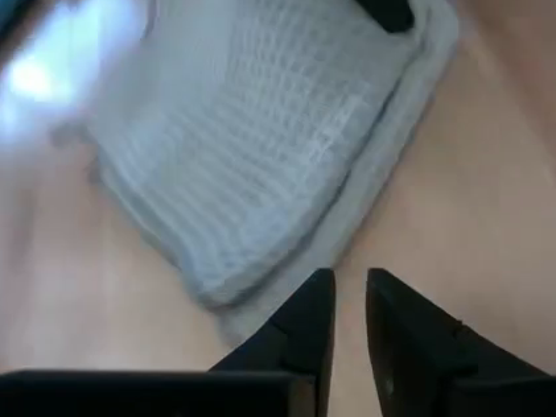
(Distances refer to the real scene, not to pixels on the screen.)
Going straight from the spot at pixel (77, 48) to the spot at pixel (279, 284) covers 12.5 in.
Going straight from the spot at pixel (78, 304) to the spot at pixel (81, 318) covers 0.4 in.
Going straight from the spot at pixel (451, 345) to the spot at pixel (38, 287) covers 12.8 in.
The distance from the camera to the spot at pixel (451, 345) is 2.5 in.
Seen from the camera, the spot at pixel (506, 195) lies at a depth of 5.1 in.
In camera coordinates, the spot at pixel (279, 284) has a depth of 7.0 in.
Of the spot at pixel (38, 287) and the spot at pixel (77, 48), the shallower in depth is the spot at pixel (38, 287).
